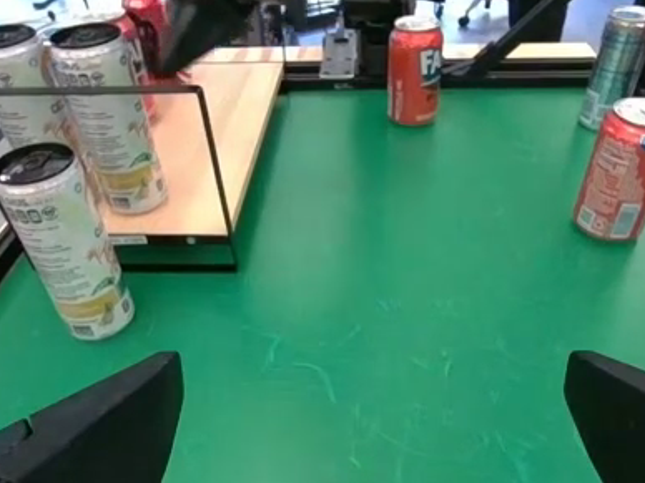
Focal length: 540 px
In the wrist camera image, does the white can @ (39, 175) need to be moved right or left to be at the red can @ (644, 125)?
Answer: right
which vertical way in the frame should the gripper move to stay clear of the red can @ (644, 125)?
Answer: down
